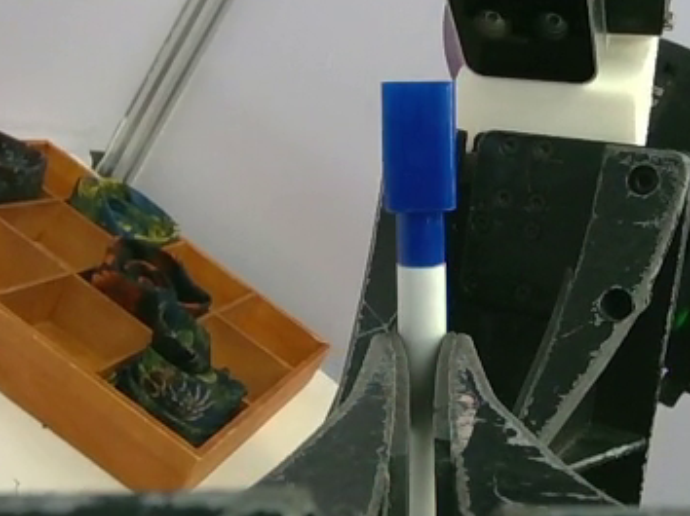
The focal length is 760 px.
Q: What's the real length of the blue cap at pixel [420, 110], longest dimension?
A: 2.3cm
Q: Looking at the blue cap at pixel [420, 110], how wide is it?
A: 1.3cm
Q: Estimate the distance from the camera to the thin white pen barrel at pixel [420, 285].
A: 13.8cm
